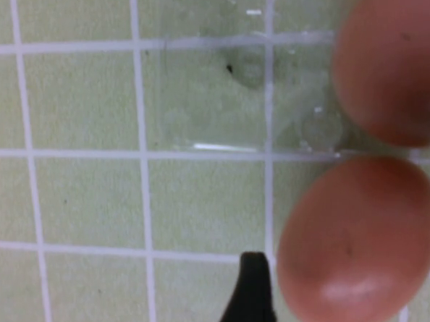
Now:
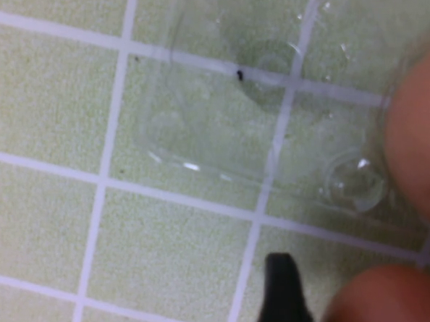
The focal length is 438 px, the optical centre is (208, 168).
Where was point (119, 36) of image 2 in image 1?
[131, 39]
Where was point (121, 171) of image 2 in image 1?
[156, 144]
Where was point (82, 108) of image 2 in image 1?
[116, 102]
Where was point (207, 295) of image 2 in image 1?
[245, 230]
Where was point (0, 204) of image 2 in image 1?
[74, 190]
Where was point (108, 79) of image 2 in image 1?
[129, 74]
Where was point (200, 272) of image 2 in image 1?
[234, 212]
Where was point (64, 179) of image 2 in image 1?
[115, 160]
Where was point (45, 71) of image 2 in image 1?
[84, 80]
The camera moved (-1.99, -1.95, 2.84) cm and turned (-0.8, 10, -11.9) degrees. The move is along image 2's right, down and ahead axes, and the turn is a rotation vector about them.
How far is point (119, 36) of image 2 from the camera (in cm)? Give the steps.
Same point in image 1: (131, 39)
Lens distortion: small
Without the rotation = (131, 39) rotated by (0.8, -10, 11.9) degrees = (80, 5)
Disparity in x = 80 - 119 = -39 px
Pixels from centre = 80 - 208 = -128 px
Depth = (focal length · move right - pixels from centre · move ahead) / disparity = (438 · (-1.99) - (-128) · 2.84) / (-39) = (-871.62 - (-363.52)) / (-39) = -508.1 / (-39) = 13.0 cm
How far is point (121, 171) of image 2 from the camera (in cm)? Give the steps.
Same point in image 1: (156, 144)
Lens distortion: small
Without the rotation = (156, 144) rotated by (0.8, -10, 11.9) degrees = (84, 118)
Disparity in y = 118 - 171 = -53 px
Pixels from centre = 118 - 168 = -50 px
Depth = (focal length · move down - pixels from centre · move ahead) / disparity = (438 · (-1.95) - (-50) · 2.84) / (-53) = (-854.1 - (-142)) / (-53) = -712.1 / (-53) = 13.4 cm
